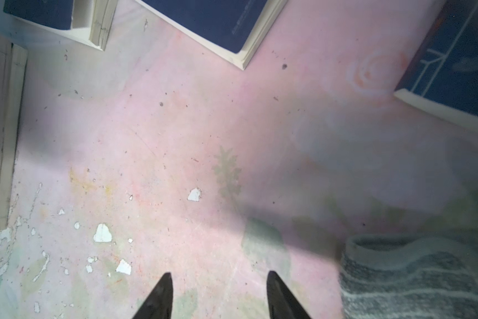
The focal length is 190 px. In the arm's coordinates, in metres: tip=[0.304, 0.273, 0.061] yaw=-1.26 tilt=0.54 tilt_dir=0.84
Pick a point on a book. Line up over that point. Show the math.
Book: at (229, 25)
Where the gripper would land: (231, 240)
Offset right in the picture ≈ 0.001 m
Offset up in the picture ≈ 0.139 m
Picture right, in the arm's axes = (cos(yaw), sin(yaw)) = (cos(-1.26), sin(-1.26)) = (0.306, -0.952)
Picture up, in the arm's axes = (-sin(yaw), cos(yaw)) = (0.952, 0.306)
Move = offset right × picture right + offset up × picture up = 0.001 × (0.306, -0.952) + 0.139 × (0.952, 0.306) = (0.133, 0.042) m
Goal = tip + move = (0.304, 0.273) + (0.133, 0.042) = (0.437, 0.315) m
Distance to move = √(0.133² + 0.042²) = 0.139 m
Lined up before the move (within 0.02 m)? 0.139 ≥ 0.02, so no
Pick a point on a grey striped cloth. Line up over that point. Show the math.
Grey striped cloth: at (409, 278)
Where the gripper would land: (231, 240)
Offset right in the picture ≈ 0.101 m
Offset up in the picture ≈ -0.005 m
Picture right, in the arm's axes = (cos(yaw), sin(yaw)) = (cos(-1.26), sin(-1.26)) = (0.306, -0.952)
Picture up, in the arm's axes = (-sin(yaw), cos(yaw)) = (0.952, 0.306)
Move = offset right × picture right + offset up × picture up = 0.101 × (0.306, -0.952) + (-0.005) × (0.952, 0.306) = (0.026, -0.098) m
Goal = tip + move = (0.304, 0.273) + (0.026, -0.098) = (0.330, 0.175) m
Distance to move = √(0.026² + (-0.098)²) = 0.101 m
Lined up before the move (within 0.02 m)? 0.101 ≥ 0.02, so no
